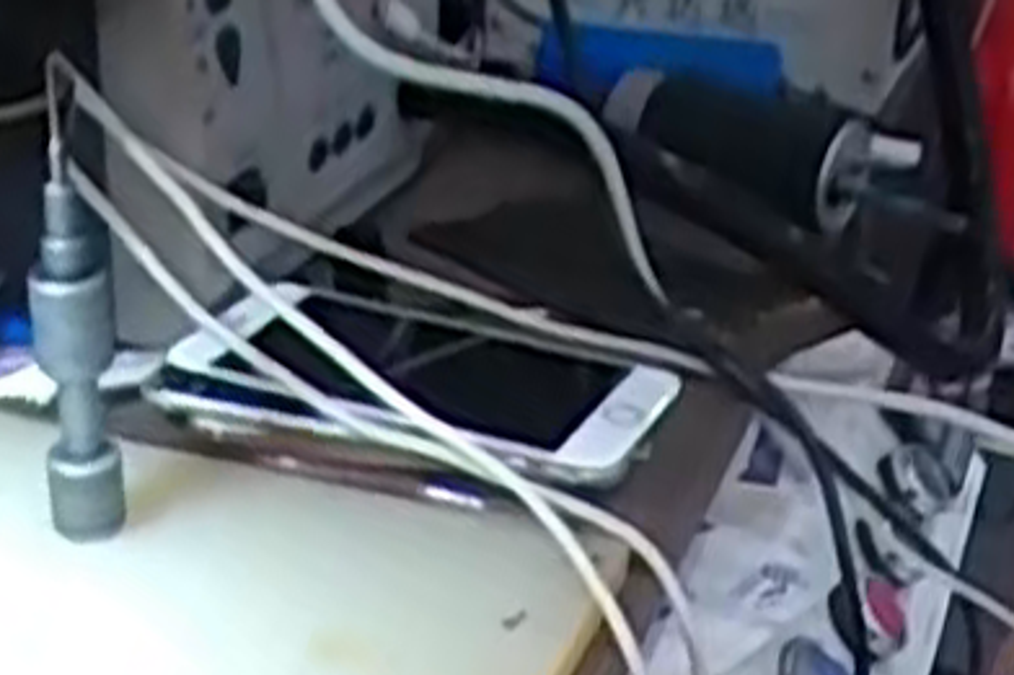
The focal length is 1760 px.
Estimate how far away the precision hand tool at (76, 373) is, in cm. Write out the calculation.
Opposite edges: (62, 179), (87, 541)
Physical span across the view ≈ 8.3 cm
Apparent span = √((87 − 62)² + (541 − 179)²) = 363 px
Distance from the camera = focal length × physical span / apparent span = 1760 × 8.3 / 363 = 40.2 cm
